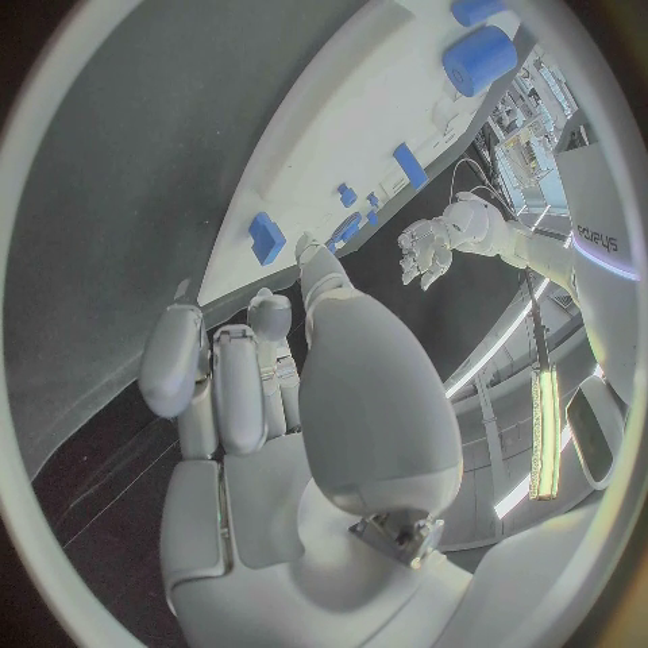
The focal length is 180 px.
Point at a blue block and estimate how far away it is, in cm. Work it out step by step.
Pixel: (266, 235)
Endpoints: (251, 225), (277, 254)
Apparent size = sqrt((277 - 251)**2 + (254 - 225)**2) = 39 px
True size ~ 2.4 cm
Distance from the camera = focal length * true size / apparent size = 180 * 2.4 / 39 = 11.1 cm
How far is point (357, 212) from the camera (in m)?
0.272
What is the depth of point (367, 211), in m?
0.318
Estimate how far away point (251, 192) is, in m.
0.085
